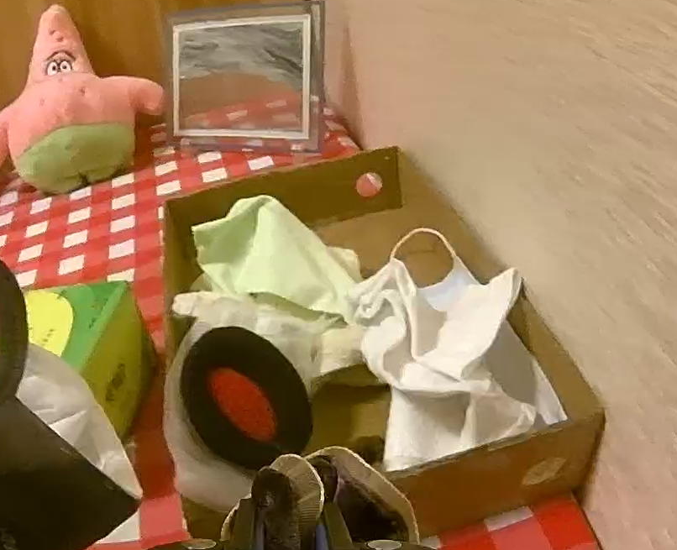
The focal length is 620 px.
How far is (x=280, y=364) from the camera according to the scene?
352 mm

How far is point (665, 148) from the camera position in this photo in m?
0.207

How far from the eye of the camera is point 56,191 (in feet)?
2.394

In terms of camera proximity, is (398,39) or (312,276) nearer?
(312,276)

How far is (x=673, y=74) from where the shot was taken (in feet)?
0.625

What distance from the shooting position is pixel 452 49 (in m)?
0.391

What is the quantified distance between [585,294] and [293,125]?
18.62 inches

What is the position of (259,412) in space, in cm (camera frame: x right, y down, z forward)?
(-4.2, 7.4, 33.0)

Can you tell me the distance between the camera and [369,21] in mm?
569

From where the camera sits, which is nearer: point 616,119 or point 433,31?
point 616,119

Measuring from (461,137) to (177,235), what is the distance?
25.1 centimetres

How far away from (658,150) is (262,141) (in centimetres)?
56.3

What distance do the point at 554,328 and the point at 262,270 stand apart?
0.196 meters

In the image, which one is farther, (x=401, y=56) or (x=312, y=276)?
(x=401, y=56)

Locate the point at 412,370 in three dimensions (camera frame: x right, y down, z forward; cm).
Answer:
(3.9, 4.9, 32.5)

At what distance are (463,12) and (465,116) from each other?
7.2cm

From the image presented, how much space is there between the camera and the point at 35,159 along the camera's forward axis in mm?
689

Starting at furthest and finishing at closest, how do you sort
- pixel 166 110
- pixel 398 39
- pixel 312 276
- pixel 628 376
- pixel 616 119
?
pixel 166 110 → pixel 398 39 → pixel 312 276 → pixel 628 376 → pixel 616 119

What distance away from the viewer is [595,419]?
11.34 inches

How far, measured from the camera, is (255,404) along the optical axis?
331 millimetres

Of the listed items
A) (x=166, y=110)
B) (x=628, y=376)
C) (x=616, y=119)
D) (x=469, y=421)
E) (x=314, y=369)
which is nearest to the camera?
(x=616, y=119)

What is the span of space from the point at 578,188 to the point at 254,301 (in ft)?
0.714

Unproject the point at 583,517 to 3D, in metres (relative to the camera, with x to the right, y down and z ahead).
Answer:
(0.139, 0.130, 0.312)
